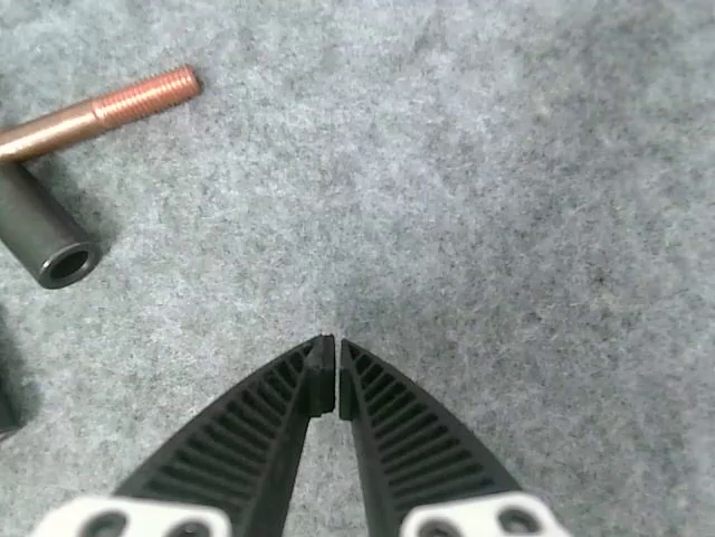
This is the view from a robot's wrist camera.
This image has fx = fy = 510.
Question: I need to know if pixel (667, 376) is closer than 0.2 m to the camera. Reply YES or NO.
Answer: YES

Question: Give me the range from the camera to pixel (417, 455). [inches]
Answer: 3.5 in

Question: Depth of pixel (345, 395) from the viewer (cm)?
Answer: 11.7 cm

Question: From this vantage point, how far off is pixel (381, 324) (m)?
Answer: 0.138 m

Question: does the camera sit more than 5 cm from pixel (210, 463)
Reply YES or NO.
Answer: YES

